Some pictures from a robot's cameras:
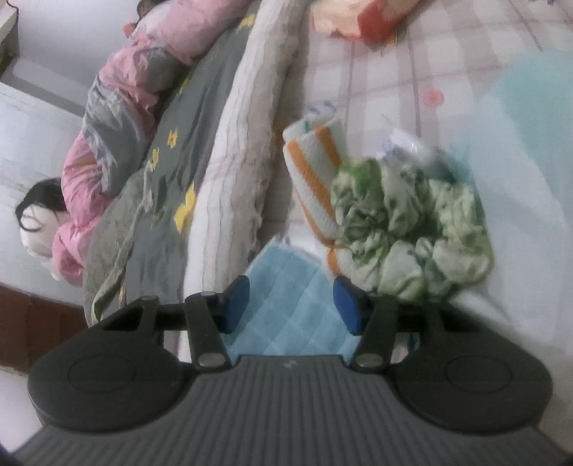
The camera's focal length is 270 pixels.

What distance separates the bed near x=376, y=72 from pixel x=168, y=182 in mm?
399 millimeters or so.

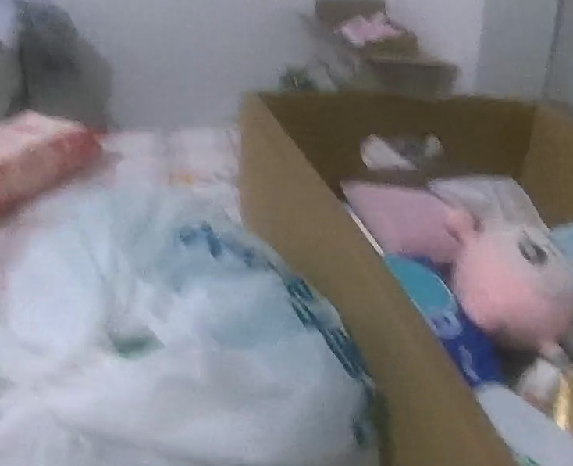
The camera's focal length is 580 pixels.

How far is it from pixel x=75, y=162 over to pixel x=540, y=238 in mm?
About 447 millimeters.

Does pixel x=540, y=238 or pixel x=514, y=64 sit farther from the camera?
Pixel x=514, y=64, by depth.

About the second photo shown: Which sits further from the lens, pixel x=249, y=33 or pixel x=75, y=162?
Pixel x=249, y=33 is further.

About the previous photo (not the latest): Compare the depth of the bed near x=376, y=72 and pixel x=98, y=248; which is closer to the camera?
The bed near x=376, y=72, by the look of it.

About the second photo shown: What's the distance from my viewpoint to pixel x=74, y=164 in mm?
Its depth is about 573 millimeters.

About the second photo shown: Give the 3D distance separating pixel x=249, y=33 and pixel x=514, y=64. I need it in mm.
Best guess: 897 millimeters.

